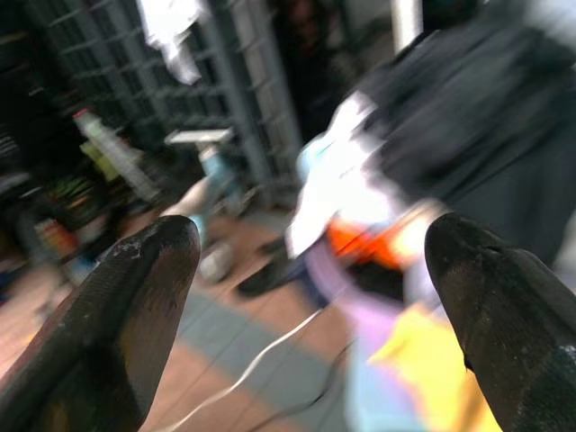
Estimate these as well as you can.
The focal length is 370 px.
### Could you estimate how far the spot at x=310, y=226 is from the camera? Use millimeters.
Maybe 471 millimeters.

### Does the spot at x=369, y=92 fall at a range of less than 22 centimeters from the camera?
no

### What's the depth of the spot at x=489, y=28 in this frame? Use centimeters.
It's about 31.4 centimeters away.

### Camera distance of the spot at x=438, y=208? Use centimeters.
31.3 centimeters from the camera.

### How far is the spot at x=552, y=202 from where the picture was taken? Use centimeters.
27.5 centimeters or so.

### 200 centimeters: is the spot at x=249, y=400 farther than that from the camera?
no

